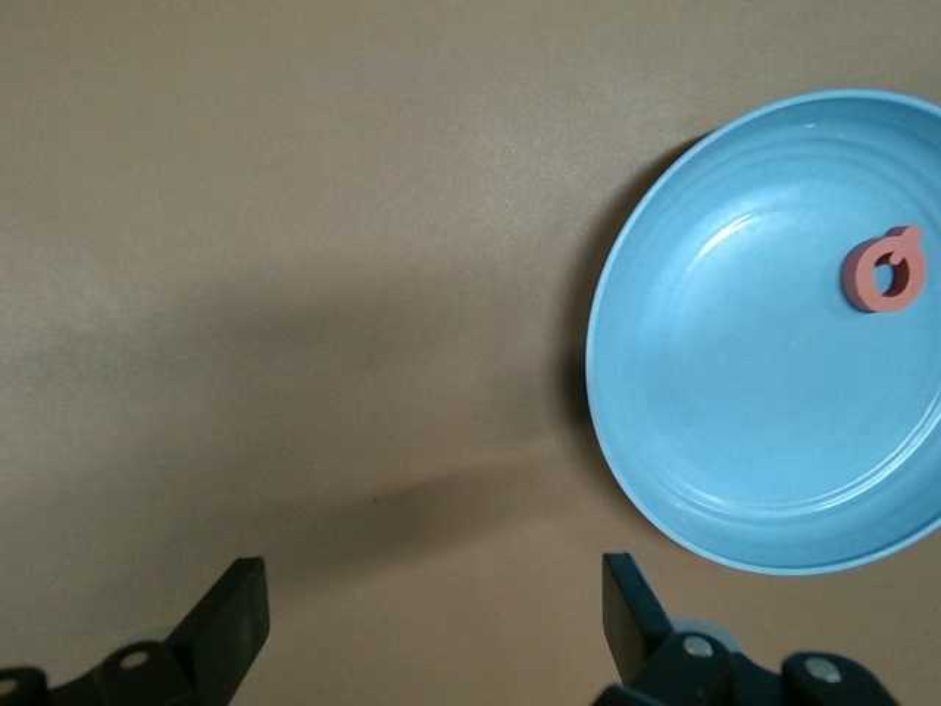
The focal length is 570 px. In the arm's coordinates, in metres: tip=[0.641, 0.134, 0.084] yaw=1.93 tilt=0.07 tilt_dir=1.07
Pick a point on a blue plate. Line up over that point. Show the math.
Blue plate: at (766, 412)
Where the gripper would land: (438, 458)
Offset right in the image ~ 0.146 m
Offset up in the image ~ 0.017 m
Image right, in the arm's axes = (cos(yaw), sin(yaw)) = (cos(1.93), sin(1.93)) = (-0.352, 0.936)
Image up, in the arm's axes = (-sin(yaw), cos(yaw)) = (-0.936, -0.352)
Move = offset right * image right + offset up * image up = 0.146 * (-0.352, 0.936) + 0.017 * (-0.936, -0.352) = (-0.067, 0.131) m
Target = tip + move = (0.641, 0.134) + (-0.067, 0.131) = (0.574, 0.265) m
Distance to move = sqrt((-0.067)**2 + 0.131**2) = 0.147 m
Lined up before moving (within 0.02 m)? 0.147 >= 0.02, so no
